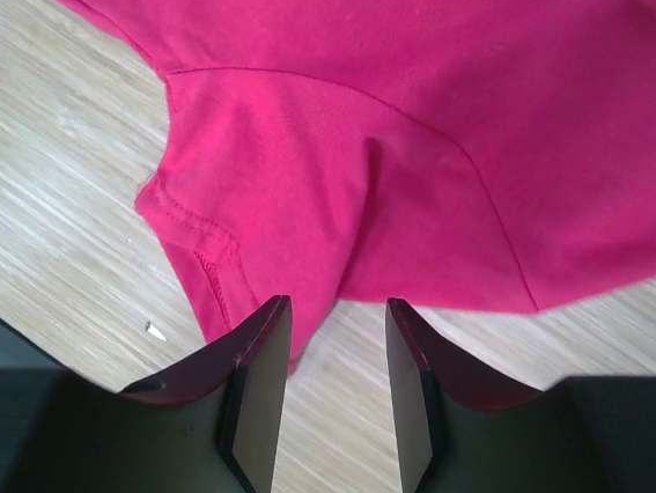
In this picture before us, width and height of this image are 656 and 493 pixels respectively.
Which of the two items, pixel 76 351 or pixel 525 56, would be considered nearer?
pixel 525 56

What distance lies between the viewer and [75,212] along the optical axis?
26.2 cm

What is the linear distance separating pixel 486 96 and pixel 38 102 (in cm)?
22.1

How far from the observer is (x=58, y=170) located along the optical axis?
25.4cm

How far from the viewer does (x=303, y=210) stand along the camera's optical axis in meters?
0.199

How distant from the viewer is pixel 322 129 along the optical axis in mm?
181

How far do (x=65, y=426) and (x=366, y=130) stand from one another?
153 mm

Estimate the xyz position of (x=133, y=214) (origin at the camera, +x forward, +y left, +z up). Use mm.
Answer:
(247, 104, 17)

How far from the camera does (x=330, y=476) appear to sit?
0.913 ft

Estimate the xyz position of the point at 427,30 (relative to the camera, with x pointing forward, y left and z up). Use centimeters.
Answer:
(15.4, -3.4, 7.4)

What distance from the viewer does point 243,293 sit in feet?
0.766

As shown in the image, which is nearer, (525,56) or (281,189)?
(525,56)

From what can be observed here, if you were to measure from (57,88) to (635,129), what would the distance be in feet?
0.826

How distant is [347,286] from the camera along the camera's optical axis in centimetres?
20.8

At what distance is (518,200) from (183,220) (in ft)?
0.492

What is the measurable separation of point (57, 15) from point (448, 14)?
0.178 meters

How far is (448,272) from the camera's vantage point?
18.5 centimetres

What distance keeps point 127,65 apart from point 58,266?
0.149 meters

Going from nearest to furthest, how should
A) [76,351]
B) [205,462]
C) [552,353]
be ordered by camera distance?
[205,462]
[552,353]
[76,351]

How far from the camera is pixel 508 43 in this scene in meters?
0.144

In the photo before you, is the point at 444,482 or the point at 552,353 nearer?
the point at 444,482

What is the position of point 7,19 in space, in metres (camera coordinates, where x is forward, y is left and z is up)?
(0.223, 0.154, 0.109)

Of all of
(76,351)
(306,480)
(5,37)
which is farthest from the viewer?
(76,351)
